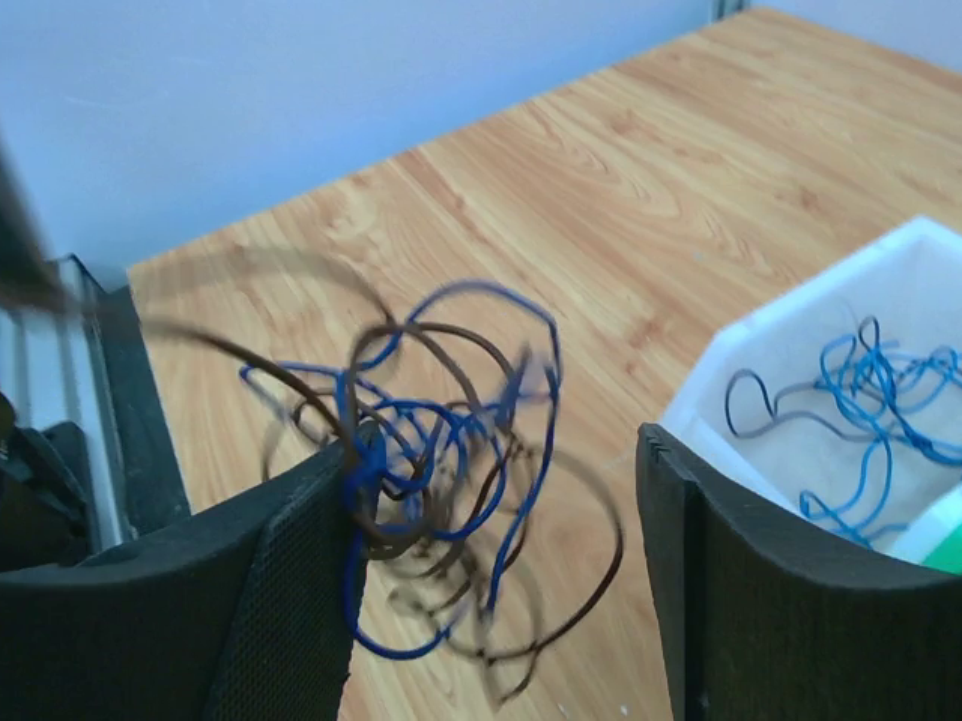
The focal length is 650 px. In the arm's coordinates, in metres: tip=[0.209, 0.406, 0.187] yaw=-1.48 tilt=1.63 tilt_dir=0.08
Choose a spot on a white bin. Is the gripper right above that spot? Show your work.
White bin: at (952, 296)
Going straight down, the gripper lands at: (568, 688)
Error right in the picture ~ 0.206 m
Error up in the picture ~ 0.161 m
Picture right, in the arm's axes = (cos(yaw), sin(yaw)) = (cos(-1.48), sin(-1.48)) = (0.091, -0.996)
Picture up, in the arm's axes = (-sin(yaw), cos(yaw)) = (0.996, 0.091)
Move = error right * picture right + error up * picture up = 0.206 * (0.091, -0.996) + 0.161 * (0.996, 0.091) = (0.179, -0.191) m
Goal = tip + move = (0.209, 0.406) + (0.179, -0.191) = (0.388, 0.215) m
Length of the move = sqrt(0.179**2 + (-0.191)**2) = 0.262 m
Lined up (within 0.02 m)? 0.262 >= 0.02, so no
